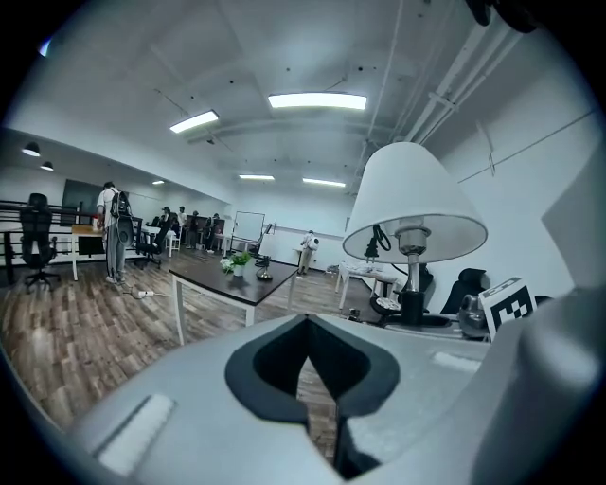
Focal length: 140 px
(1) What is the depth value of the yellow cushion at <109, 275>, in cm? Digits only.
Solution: no yellow cushion visible
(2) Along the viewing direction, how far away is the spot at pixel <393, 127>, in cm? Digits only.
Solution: 174
